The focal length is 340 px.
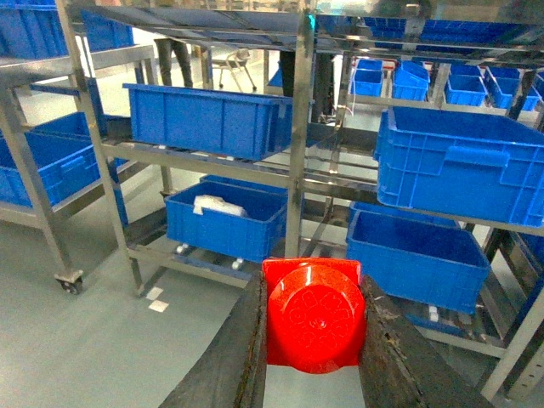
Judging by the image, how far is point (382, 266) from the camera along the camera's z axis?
43.86 inches

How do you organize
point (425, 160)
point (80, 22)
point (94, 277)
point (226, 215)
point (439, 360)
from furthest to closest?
point (94, 277) → point (226, 215) → point (80, 22) → point (425, 160) → point (439, 360)

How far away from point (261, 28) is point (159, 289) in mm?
1113

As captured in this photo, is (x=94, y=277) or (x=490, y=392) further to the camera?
(x=94, y=277)

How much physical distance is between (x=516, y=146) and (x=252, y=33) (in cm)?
80.6

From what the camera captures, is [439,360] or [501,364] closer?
[439,360]

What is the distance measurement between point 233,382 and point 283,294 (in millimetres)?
27

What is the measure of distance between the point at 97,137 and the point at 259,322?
3.835 feet

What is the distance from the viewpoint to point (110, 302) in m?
1.423

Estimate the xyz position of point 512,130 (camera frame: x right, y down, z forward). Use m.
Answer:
(0.612, -0.214, 0.881)

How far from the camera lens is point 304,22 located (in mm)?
746

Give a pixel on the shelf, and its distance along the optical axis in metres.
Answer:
[299,161], 0.877 metres

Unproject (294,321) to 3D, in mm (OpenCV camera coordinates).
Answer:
(4, 27, 85)

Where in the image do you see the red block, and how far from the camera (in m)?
(314, 316), 0.085 m

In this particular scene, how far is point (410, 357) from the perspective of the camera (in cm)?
6.8

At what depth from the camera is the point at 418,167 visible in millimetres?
687

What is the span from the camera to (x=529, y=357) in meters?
1.025

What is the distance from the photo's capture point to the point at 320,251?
1.524 m

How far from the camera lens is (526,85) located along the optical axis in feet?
4.013
